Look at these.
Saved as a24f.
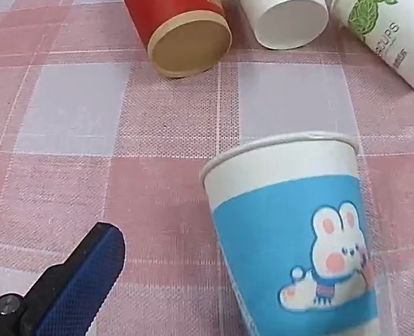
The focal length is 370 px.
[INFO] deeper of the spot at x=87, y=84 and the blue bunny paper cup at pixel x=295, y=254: the spot at x=87, y=84
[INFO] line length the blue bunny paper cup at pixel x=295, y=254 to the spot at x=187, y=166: 4.2in
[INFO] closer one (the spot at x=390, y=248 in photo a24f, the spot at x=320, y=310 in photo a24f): the spot at x=320, y=310 in photo a24f
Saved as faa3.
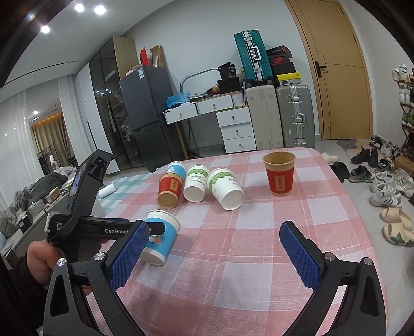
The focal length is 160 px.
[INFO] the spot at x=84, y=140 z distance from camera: 118.6in
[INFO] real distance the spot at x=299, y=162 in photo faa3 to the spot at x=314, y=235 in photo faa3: 11.5in
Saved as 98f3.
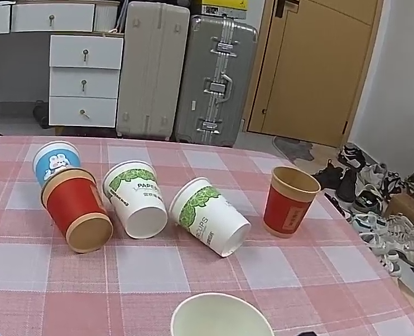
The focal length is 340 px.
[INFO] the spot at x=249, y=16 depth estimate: 90.1in
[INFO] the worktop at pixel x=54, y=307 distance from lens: 11.8in
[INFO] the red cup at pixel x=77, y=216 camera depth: 14.5in
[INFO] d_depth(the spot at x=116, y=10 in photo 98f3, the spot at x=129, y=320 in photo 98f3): 52.4in
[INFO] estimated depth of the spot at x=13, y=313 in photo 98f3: 10.9in
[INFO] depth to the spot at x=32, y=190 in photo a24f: 8.7in
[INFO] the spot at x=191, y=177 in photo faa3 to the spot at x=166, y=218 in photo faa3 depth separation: 5.4in
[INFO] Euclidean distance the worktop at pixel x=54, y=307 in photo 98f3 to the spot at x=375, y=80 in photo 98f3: 122.6in
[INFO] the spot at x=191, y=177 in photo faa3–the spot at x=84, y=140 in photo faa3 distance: 167.2in
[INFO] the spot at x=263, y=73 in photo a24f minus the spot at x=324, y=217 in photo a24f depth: 4.8in
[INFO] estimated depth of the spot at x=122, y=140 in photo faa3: 108.0in
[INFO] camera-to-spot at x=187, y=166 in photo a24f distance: 8.8in
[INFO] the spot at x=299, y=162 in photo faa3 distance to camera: 17.2in
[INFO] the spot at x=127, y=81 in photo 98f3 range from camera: 69.1in
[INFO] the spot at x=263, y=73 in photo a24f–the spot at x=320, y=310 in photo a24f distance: 7.0in
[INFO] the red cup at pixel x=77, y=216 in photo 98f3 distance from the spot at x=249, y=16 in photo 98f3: 90.1in
